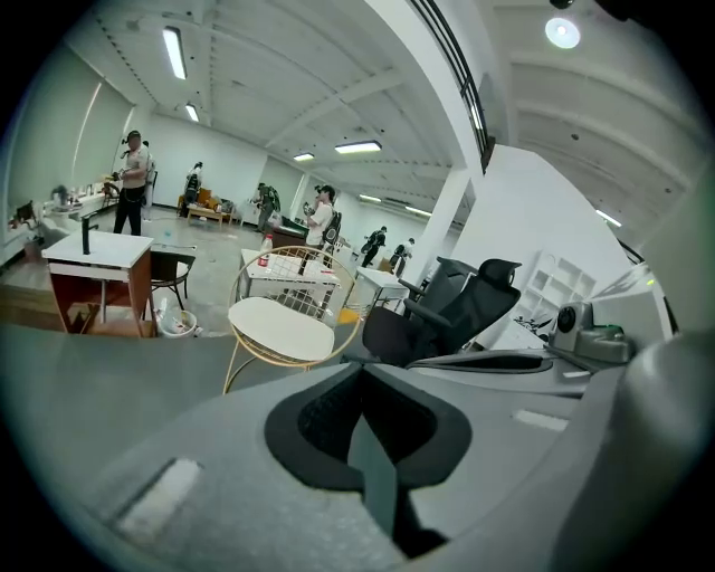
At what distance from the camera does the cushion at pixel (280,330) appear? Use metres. 0.53 metres
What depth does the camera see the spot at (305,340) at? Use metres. 0.55 metres
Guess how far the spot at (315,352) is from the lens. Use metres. 0.51 metres
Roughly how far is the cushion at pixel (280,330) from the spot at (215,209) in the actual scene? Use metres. 4.14 metres
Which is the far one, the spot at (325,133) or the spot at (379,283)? the spot at (325,133)
